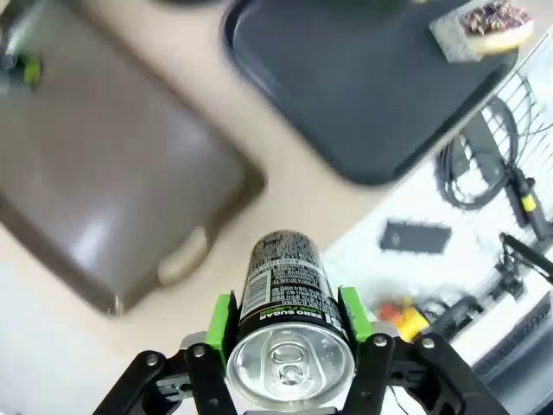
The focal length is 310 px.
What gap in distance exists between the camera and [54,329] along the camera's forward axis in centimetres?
38.5

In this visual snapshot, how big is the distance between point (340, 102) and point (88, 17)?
288 millimetres

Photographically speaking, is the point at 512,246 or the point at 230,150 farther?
the point at 512,246

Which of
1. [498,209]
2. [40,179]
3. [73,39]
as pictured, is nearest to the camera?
[73,39]

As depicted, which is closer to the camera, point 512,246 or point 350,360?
point 350,360

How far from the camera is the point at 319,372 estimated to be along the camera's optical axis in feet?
0.345

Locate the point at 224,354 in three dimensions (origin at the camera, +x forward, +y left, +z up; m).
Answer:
(0.105, 0.019, -0.051)

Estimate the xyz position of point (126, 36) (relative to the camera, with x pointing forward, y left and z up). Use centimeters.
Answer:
(25.9, 15.2, 17.8)

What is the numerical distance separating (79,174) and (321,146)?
271 millimetres

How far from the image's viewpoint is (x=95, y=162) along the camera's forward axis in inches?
11.86

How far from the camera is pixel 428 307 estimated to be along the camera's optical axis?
636 mm

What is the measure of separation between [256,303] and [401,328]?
0.544 metres

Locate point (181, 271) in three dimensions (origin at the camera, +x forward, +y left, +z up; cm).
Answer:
(35.8, 11.2, -7.1)

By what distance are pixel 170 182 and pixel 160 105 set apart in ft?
0.272

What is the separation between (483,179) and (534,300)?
1.456ft

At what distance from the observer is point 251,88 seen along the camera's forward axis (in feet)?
0.972

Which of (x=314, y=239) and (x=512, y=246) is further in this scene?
(x=512, y=246)

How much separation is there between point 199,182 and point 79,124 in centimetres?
15.1

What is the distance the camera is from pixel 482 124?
478mm

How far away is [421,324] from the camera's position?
0.557 m

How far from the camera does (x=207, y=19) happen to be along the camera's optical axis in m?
0.265

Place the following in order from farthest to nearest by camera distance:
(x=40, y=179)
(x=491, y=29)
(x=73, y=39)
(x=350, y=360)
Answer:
1. (x=40, y=179)
2. (x=73, y=39)
3. (x=491, y=29)
4. (x=350, y=360)

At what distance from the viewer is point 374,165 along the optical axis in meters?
0.340
